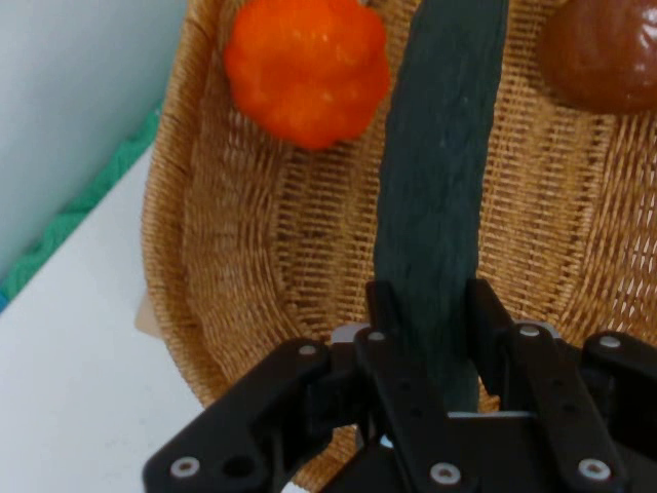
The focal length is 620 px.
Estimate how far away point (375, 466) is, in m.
0.105
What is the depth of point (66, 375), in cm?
37.6
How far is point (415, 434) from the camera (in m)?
0.103
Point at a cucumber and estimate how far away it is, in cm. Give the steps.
Pixel: (438, 123)
Edge pixels: (379, 197), (479, 205)
Apparent size = √((479 - 379)² + (205 - 197)²) = 100 px
Physical size ≈ 3.0 cm
Distance = focal length · physical size / apparent size = 620 · 3.0 / 100 = 18.6 cm
